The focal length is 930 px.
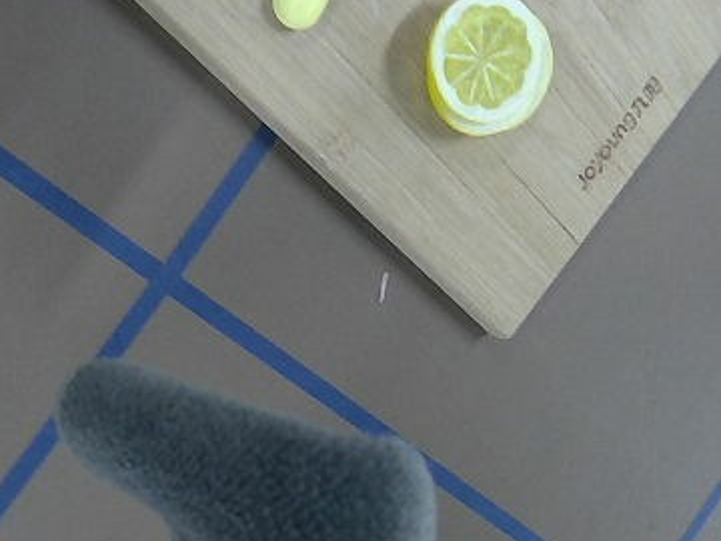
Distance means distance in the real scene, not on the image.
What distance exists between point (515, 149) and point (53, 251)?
22.8cm

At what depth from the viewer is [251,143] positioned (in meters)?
0.419

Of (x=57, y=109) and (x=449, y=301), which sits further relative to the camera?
(x=449, y=301)

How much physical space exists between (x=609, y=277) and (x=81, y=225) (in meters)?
0.296

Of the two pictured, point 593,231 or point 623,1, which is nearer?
point 623,1

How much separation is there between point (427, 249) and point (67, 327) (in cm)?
17.4

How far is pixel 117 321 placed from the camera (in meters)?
0.403

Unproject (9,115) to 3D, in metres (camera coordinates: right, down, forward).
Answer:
(-0.140, -0.062, 0.368)

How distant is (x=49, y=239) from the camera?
1.258 ft

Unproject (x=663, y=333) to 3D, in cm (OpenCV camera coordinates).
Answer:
(17.9, 3.8, 56.1)

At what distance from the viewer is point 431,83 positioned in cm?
42.3

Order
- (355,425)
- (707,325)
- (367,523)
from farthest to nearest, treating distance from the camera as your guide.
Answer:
1. (707,325)
2. (355,425)
3. (367,523)

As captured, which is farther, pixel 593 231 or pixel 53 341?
pixel 593 231

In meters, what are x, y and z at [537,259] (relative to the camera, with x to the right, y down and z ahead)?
(0.091, -0.005, 0.490)

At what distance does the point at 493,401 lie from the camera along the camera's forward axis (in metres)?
0.510

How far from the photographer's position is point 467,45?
42.5cm

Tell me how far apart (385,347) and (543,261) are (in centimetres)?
9.5

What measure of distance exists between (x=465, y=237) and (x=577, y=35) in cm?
11.4

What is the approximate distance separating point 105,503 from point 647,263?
1.076 feet

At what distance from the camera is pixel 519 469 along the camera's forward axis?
52.8cm

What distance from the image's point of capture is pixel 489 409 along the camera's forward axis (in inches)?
20.08

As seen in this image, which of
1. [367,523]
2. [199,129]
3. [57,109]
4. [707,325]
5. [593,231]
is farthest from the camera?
[707,325]

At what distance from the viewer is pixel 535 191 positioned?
48.1 centimetres
